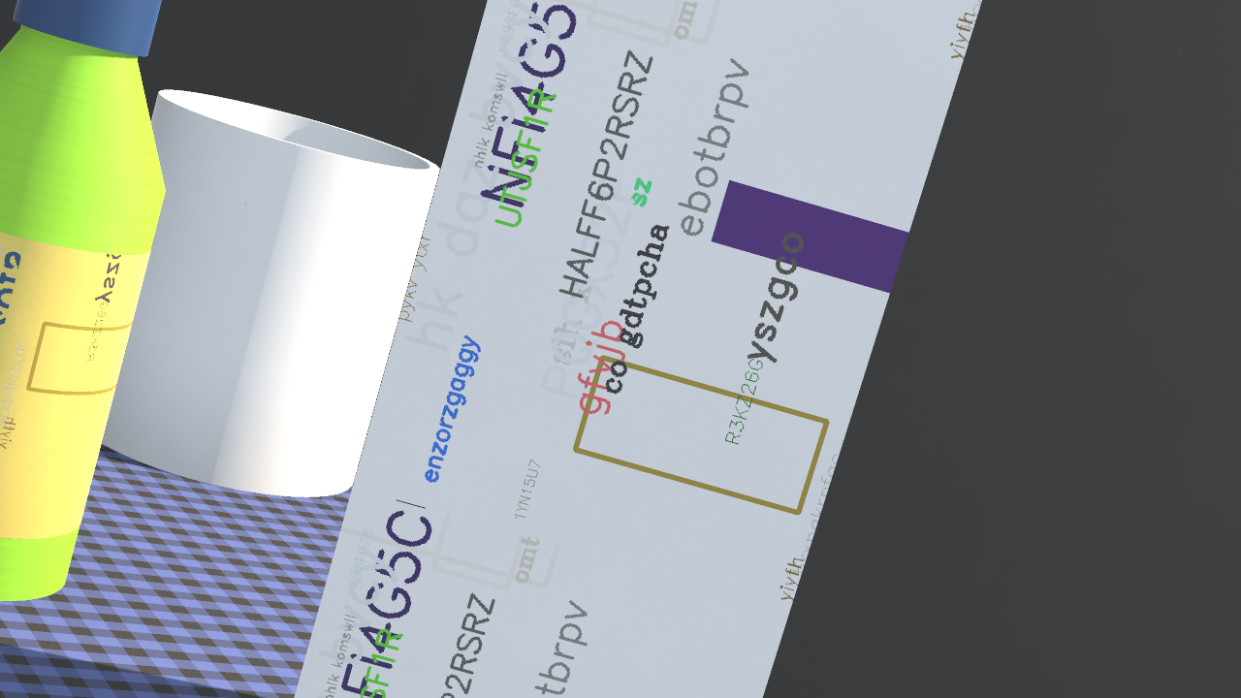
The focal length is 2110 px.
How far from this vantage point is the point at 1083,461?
8.916 ft

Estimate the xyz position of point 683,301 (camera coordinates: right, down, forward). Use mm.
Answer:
(9, -7, 291)

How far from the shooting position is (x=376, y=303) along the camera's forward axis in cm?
62.3

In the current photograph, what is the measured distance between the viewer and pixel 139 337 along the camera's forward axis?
612 mm

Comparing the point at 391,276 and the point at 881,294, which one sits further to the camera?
the point at 391,276

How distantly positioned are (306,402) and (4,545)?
15.7 centimetres

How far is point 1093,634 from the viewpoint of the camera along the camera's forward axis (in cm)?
272.2

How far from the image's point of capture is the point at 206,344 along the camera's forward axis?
0.604 m

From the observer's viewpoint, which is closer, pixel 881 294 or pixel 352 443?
pixel 881 294

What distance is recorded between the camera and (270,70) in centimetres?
315.9

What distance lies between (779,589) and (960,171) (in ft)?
8.257

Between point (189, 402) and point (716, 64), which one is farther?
point (189, 402)

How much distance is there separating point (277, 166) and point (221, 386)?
0.215ft

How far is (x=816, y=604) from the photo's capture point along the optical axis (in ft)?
9.394

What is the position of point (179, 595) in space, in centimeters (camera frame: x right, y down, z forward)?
(-10.6, 6.0, 50.9)

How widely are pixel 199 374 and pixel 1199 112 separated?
7.314 ft

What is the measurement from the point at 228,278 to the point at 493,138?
0.328m

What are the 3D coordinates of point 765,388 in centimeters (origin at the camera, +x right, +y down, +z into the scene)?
(2.0, 0.5, 29.3)

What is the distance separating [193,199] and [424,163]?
8.1 centimetres

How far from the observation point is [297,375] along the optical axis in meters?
0.611

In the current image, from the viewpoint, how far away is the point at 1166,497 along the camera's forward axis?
2.679 meters
